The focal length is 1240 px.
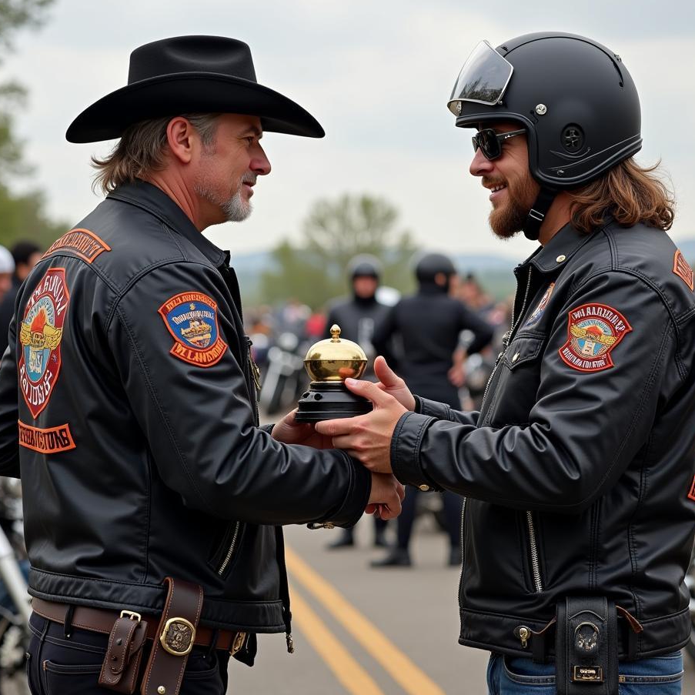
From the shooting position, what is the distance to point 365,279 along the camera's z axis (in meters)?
12.2

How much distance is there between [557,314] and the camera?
3.07 metres

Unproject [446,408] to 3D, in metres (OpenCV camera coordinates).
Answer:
(0.30, 0.18, 3.76)

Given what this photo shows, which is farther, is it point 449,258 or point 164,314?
point 449,258

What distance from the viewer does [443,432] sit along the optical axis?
3054 mm

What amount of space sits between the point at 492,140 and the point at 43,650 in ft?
5.87

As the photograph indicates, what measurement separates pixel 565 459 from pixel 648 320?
39 centimetres

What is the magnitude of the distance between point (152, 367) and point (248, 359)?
432 millimetres

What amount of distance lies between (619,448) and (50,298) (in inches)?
57.4

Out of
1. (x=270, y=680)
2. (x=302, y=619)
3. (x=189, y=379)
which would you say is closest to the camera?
(x=189, y=379)

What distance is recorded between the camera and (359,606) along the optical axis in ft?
28.6

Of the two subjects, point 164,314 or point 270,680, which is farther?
point 270,680

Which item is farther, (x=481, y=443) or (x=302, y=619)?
(x=302, y=619)

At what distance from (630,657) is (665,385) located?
0.65 metres

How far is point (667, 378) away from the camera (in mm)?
2934

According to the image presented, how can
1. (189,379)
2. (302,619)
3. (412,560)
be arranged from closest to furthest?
(189,379) → (302,619) → (412,560)

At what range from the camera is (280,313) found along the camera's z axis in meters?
48.0

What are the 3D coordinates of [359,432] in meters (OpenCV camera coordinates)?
(0.03, 0.22, 3.23)

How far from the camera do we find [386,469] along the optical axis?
10.5 ft

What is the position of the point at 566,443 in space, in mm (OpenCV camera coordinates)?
(502, 221, 2843)

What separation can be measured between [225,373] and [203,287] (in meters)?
0.23

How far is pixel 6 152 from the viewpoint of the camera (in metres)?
63.0

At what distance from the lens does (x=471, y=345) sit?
1098cm
